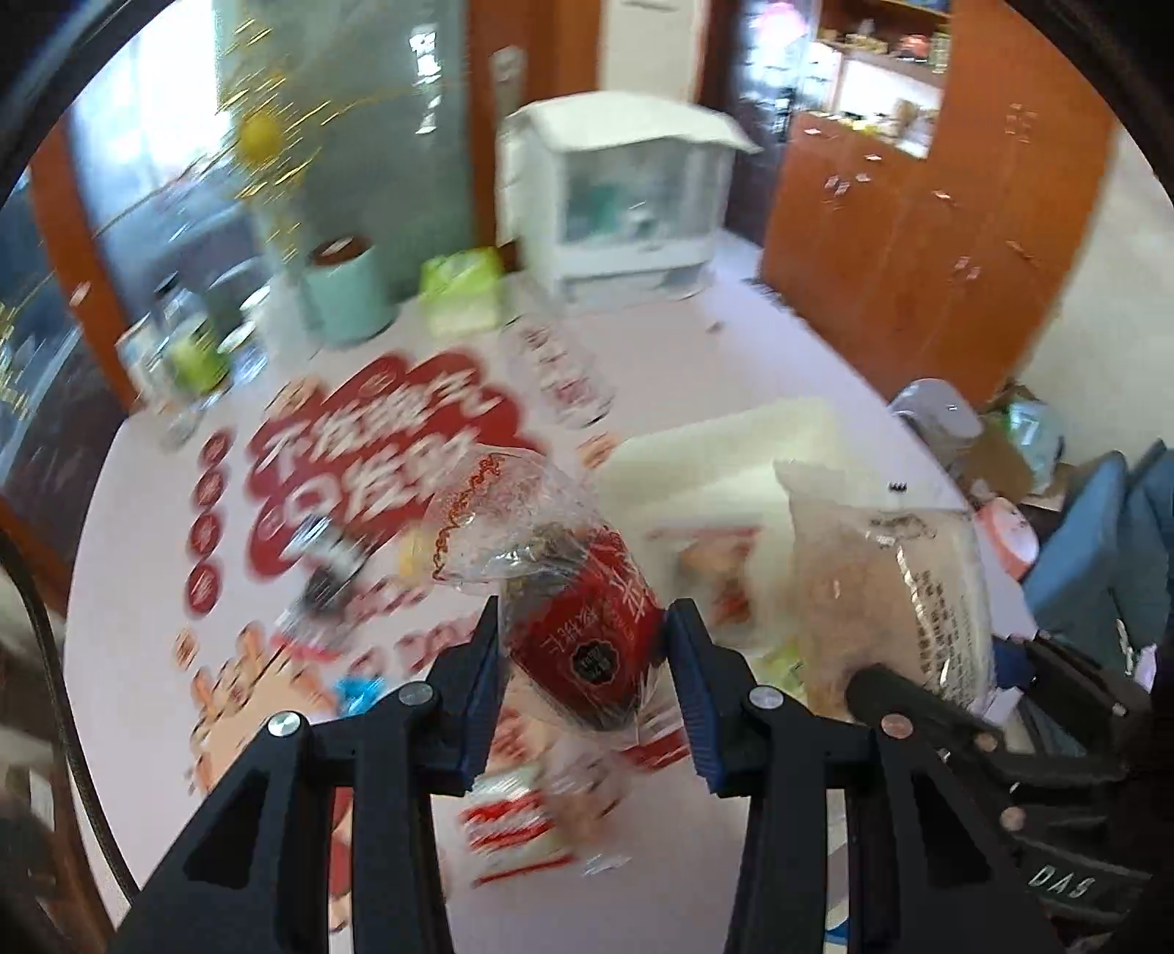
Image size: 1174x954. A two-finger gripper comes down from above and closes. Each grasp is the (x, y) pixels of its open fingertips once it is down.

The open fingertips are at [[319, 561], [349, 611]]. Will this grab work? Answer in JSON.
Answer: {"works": false, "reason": "finger_hits_object"}

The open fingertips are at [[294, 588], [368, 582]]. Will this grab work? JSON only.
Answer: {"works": true}

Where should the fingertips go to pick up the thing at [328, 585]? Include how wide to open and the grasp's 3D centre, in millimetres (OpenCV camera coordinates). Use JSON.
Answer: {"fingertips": [[298, 576], [379, 586]], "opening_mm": 85, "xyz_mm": [-212, 72, 342]}

